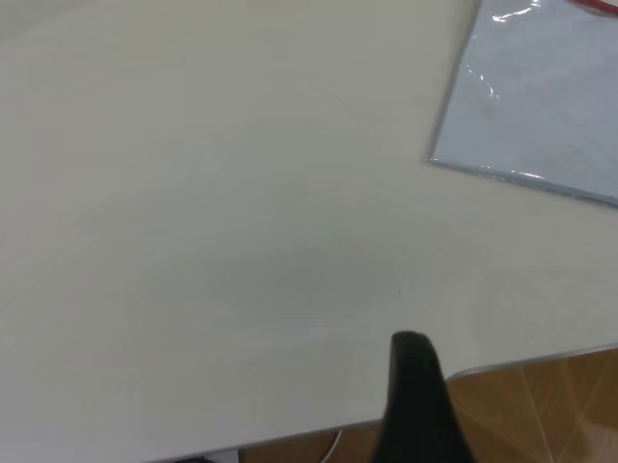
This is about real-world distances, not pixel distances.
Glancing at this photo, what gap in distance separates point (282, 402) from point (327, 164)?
21.8 cm

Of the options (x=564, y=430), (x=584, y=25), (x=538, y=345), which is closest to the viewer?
(x=538, y=345)

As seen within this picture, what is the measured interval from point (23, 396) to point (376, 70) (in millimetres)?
427

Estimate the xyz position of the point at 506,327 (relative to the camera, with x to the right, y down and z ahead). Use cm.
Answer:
(15.0, 7.0, 46.8)

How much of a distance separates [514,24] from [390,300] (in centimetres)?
31.8

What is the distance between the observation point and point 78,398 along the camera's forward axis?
46.0 cm

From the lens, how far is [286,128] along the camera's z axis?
0.563m

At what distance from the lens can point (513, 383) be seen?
1172mm

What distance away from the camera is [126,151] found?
56.1cm

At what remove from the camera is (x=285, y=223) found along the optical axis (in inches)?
20.42

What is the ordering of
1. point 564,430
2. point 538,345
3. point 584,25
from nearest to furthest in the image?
point 538,345 < point 584,25 < point 564,430

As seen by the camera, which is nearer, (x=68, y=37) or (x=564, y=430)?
(x=68, y=37)

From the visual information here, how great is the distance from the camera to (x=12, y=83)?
0.607 m

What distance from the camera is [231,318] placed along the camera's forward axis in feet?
1.582

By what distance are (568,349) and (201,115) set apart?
386 millimetres

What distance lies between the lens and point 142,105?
58.5 cm

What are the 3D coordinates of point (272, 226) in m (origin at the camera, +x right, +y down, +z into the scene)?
(-0.038, -0.011, 0.518)

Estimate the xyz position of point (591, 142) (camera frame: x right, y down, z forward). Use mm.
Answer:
(248, -87, 537)

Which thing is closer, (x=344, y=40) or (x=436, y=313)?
(x=436, y=313)

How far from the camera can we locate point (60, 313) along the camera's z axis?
0.492 meters

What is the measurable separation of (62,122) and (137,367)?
0.265 m

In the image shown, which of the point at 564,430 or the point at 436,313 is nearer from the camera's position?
the point at 436,313

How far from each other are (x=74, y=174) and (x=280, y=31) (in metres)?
0.252
